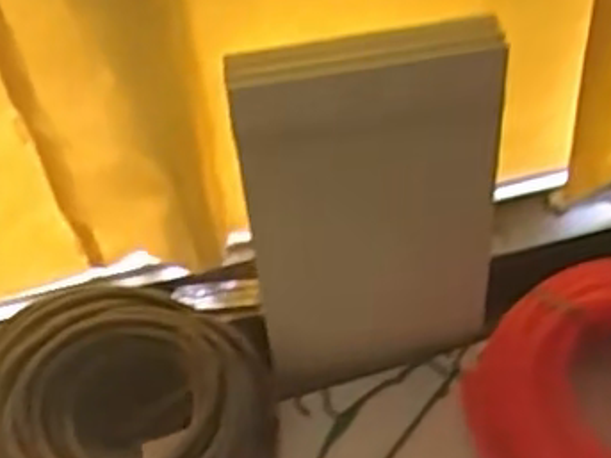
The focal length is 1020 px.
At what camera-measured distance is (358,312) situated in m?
1.607

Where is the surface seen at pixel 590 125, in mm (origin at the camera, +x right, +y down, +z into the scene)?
(420, -152, 1507)

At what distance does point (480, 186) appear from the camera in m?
1.400

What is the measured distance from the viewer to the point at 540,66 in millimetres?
1355

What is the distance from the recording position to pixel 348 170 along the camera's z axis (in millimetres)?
1382

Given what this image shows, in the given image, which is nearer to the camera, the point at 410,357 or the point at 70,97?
the point at 70,97

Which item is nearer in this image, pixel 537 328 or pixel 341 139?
pixel 341 139

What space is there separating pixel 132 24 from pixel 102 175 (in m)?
0.269

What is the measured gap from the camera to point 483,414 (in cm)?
151.8

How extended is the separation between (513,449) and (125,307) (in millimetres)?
616

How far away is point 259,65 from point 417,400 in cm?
61.1

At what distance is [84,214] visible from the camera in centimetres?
148.5

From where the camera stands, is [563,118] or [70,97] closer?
[70,97]

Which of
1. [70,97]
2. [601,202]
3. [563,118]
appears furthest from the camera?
[601,202]

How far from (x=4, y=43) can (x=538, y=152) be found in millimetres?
776

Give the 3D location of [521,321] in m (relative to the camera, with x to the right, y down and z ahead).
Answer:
(0.322, 0.138, 1.533)

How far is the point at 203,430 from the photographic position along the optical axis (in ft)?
4.893

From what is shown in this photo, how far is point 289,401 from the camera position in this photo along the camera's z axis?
159.1 cm

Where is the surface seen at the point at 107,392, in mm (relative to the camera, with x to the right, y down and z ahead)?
(-309, 256, 1607)

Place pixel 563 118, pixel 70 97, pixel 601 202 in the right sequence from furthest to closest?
1. pixel 601 202
2. pixel 563 118
3. pixel 70 97

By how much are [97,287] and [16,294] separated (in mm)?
123

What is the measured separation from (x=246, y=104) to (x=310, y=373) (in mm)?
566

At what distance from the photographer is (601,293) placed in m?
1.518
